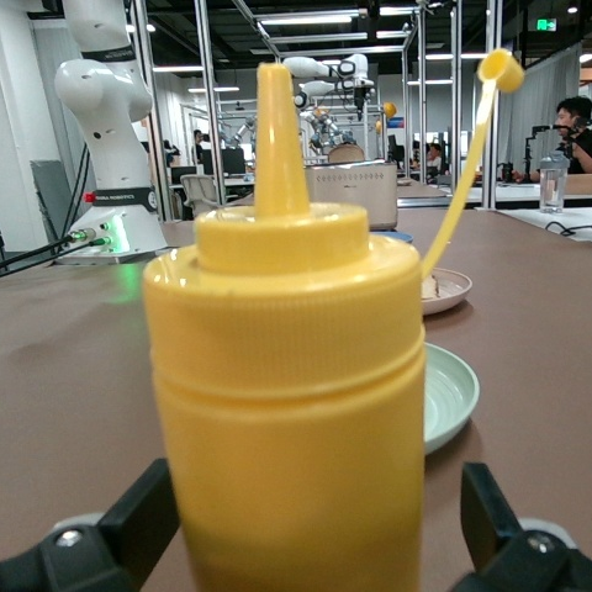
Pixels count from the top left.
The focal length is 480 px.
Q1. to reach the mint-green plate at 445,395 do the jaws go right? (yes/no)
If it isn't there, say N/A.
A1. Yes.

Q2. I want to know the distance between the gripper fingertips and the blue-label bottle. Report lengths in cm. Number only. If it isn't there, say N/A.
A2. N/A

Q3. Am I supposed to move up or down in my camera frame to point at the upright yellow squeeze bottle at 287,407? If it isn't there, say N/A.
A3. up

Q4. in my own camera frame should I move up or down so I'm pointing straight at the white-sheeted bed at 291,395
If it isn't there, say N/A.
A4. N/A

